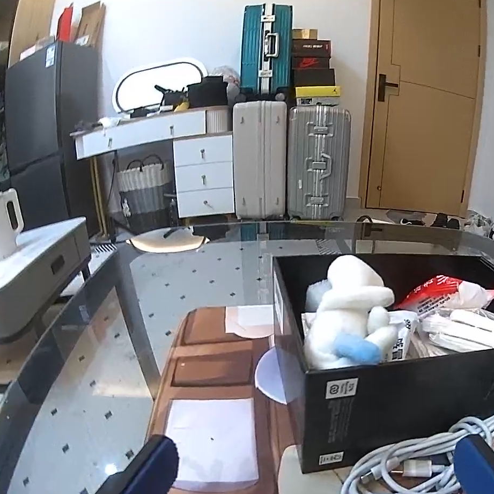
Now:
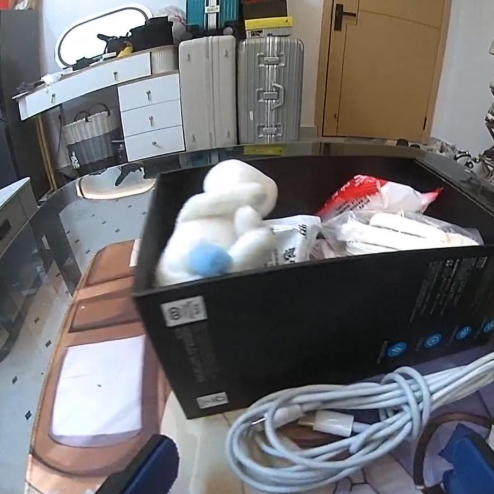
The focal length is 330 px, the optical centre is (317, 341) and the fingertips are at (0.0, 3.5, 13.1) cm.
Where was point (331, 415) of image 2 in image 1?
[414, 462]
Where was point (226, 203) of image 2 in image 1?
[363, 301]
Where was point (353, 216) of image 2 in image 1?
[438, 311]
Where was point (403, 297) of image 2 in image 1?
[483, 382]
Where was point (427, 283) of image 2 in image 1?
out of view
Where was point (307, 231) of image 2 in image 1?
[411, 326]
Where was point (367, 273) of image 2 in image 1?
[463, 365]
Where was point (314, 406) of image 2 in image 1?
[406, 456]
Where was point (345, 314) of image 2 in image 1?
[444, 394]
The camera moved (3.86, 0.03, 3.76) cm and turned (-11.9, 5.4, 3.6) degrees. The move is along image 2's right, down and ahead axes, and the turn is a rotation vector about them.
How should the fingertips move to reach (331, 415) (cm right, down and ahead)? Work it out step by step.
Match in image 1: (414, 462)
Lens distortion: too large to triangulate
Depth by eye ≈ 13.7 cm
Right of the camera = (x - centre x) × depth / focal length = (331 - 317) × 13.7 / 330 = 0.6 cm
Down from the camera = (y - centre y) × depth / focal length = (415 - 341) × 13.7 / 330 = 3.1 cm
Offset = (right, down, depth) - fingertips = (0.6, 3.1, 13.7) - (0.0, 3.5, 13.1) = (0.6, -0.4, 0.6) cm
Between the fingers? maybe
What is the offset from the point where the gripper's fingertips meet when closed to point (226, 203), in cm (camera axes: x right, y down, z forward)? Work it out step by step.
Match in image 1: (363, 301)
Lens distortion: too large to triangulate
Depth by eye ≈ 11.4 cm
Right of the camera ≈ -3.4 cm
Down from the camera ≈ -5.2 cm
Offset = (right, down, depth) - fingertips = (-3.4, -5.2, 11.4) - (0.0, 3.5, 13.1) = (-3.4, -8.7, -1.7) cm
Between the fingers? no
